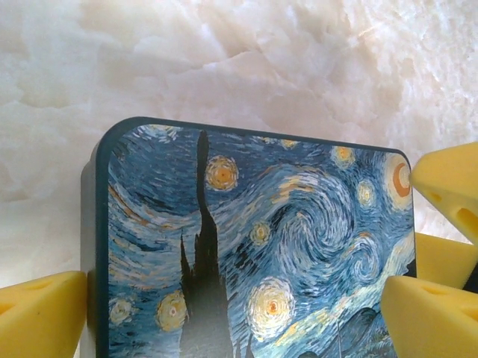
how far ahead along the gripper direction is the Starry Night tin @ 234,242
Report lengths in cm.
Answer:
1.5 centimetres
